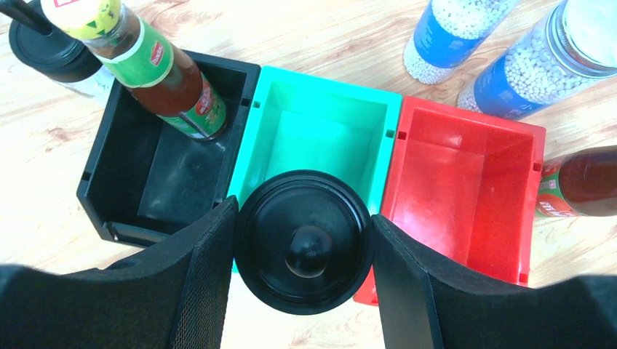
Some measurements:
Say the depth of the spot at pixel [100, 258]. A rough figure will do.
About 32 centimeters.
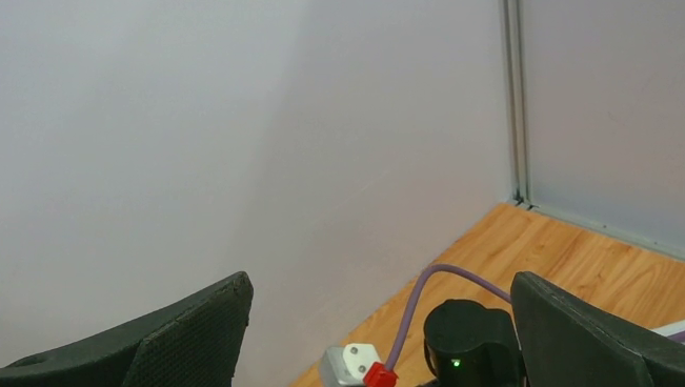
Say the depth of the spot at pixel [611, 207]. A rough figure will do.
About 86 centimeters.
